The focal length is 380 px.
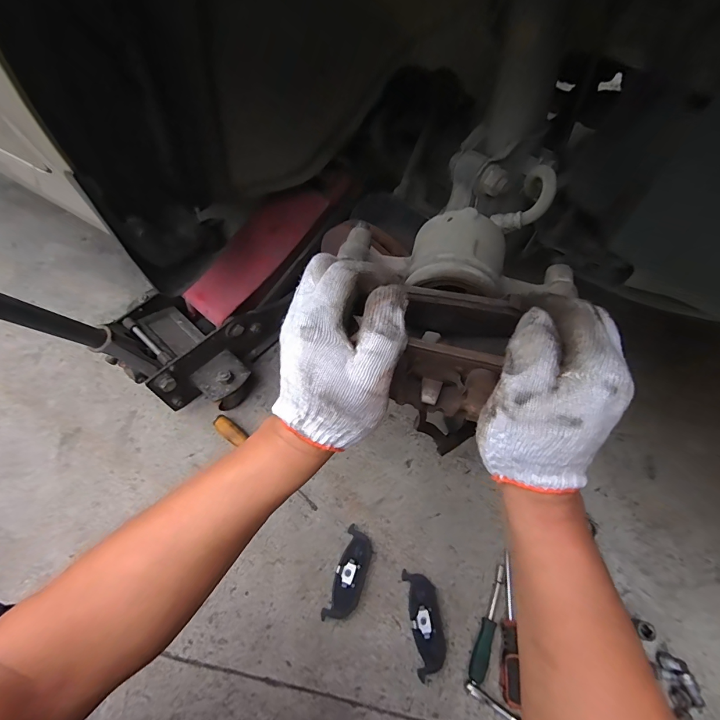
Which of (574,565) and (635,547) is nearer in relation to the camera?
(574,565)

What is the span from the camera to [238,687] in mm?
564

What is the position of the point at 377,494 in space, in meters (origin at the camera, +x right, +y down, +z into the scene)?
(0.032, 0.246, 0.695)

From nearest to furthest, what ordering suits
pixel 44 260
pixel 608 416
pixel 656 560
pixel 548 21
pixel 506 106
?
pixel 608 416
pixel 548 21
pixel 506 106
pixel 656 560
pixel 44 260

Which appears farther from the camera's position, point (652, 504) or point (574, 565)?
point (652, 504)

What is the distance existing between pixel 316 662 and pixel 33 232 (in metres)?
1.213

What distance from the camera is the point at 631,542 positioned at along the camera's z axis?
66.1 centimetres

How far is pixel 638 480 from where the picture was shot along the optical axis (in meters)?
0.708

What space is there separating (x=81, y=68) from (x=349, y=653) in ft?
2.592

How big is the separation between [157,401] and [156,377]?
0.579ft

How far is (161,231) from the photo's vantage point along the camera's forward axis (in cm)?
52.5

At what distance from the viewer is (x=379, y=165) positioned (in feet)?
2.324

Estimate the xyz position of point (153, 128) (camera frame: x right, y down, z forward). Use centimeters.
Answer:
(-24.4, -27.3, 44.7)

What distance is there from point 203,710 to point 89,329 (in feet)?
1.958

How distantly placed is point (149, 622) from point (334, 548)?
446 millimetres

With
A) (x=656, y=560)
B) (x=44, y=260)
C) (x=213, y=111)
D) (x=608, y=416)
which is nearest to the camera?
(x=608, y=416)

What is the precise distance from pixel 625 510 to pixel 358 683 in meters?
0.540

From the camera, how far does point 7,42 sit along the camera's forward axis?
274 mm

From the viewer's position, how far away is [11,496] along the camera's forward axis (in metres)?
0.698

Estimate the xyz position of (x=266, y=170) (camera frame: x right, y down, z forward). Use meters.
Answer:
(-0.154, -0.312, 0.623)

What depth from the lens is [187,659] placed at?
57.3 cm

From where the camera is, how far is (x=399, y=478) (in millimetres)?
711
